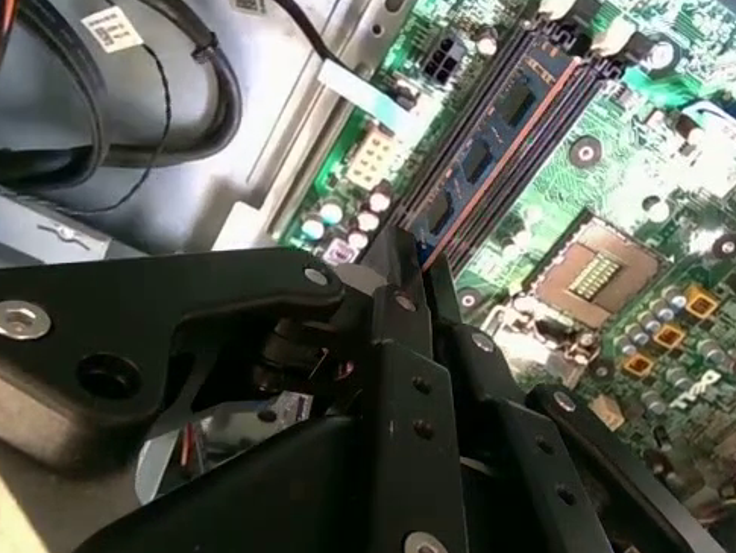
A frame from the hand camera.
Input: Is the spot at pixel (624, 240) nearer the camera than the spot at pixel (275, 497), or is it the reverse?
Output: The spot at pixel (275, 497)
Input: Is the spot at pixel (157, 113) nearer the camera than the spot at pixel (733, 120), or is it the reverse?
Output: The spot at pixel (733, 120)
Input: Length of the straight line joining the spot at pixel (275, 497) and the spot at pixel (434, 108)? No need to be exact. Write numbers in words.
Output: Sixteen centimetres
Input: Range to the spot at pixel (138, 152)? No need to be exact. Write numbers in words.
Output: Twenty-two centimetres
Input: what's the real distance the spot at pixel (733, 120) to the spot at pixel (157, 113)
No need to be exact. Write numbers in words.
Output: Twenty centimetres
